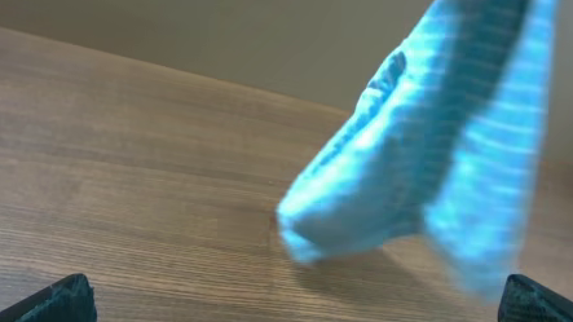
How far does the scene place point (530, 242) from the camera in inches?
19.20

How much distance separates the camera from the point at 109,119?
0.445 meters

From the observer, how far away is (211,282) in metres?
0.309

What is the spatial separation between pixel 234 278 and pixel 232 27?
37.3 cm

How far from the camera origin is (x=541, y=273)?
17.33 inches

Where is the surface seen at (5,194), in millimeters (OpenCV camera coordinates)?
(-211, 25, 322)

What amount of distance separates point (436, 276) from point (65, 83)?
444 mm

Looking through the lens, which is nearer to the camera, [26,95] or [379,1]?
[26,95]

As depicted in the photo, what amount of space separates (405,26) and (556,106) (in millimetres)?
312

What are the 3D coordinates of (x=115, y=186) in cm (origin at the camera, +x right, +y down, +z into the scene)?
(-14.5, 2.2, 36.3)

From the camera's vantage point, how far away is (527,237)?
49.3 cm

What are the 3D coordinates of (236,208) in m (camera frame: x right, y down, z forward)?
(-0.045, 0.043, 0.385)

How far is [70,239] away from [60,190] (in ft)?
0.184

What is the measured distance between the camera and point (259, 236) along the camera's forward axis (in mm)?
363

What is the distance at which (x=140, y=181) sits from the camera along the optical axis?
14.91 inches

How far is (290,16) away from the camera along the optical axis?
56.8 cm

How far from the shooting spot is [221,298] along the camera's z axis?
0.986ft

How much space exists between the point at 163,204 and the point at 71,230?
0.074m

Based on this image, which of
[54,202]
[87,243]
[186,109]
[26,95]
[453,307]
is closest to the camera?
[87,243]

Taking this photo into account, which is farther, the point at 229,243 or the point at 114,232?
the point at 229,243

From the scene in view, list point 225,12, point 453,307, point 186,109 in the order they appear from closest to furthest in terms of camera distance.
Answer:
point 453,307, point 186,109, point 225,12

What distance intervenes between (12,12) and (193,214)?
0.404m

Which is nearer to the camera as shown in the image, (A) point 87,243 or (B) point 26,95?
(A) point 87,243
